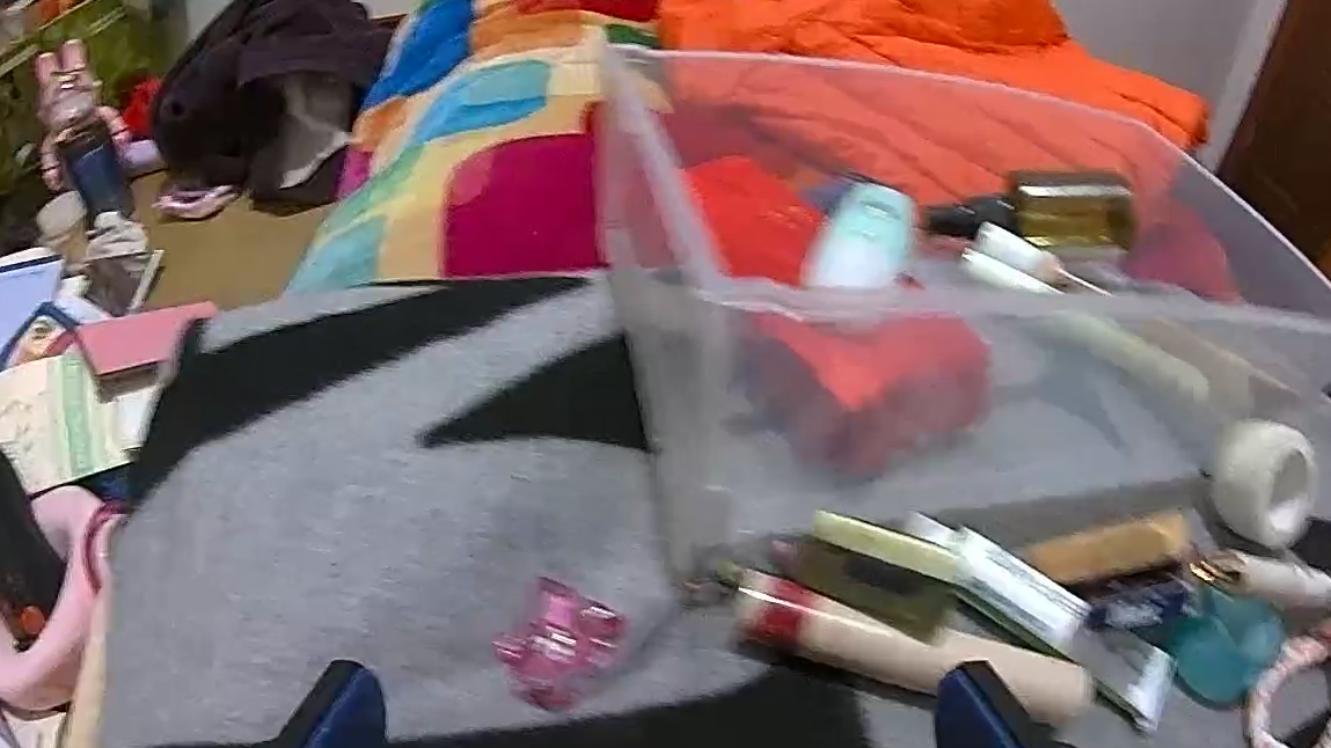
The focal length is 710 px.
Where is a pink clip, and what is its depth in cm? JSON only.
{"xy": [558, 646], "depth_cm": 14.9}
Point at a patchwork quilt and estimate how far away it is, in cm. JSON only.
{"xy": [545, 73], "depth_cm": 54.0}
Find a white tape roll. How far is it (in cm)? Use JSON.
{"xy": [1265, 484], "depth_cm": 15.8}
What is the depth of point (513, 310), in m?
0.22
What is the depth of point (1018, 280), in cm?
23.7
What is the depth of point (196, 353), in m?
0.20
